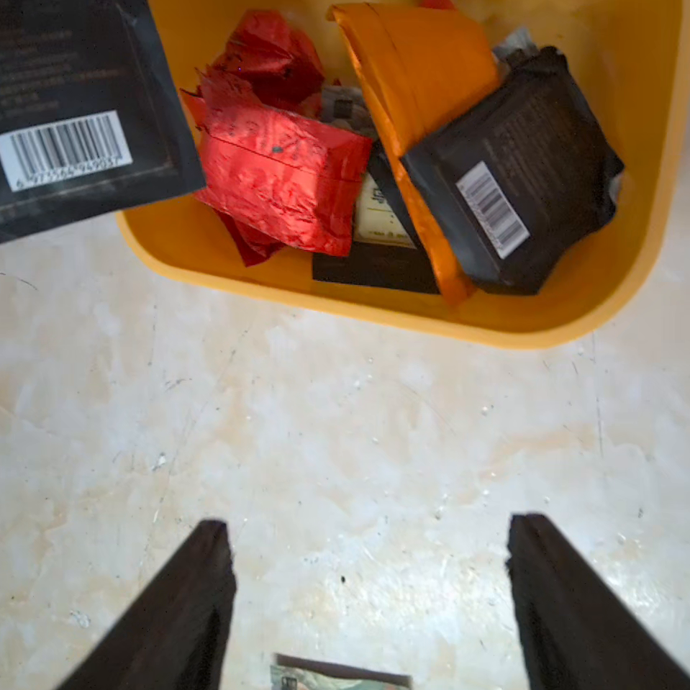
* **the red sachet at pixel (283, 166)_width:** 74 mm
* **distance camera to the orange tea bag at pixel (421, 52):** 207 mm
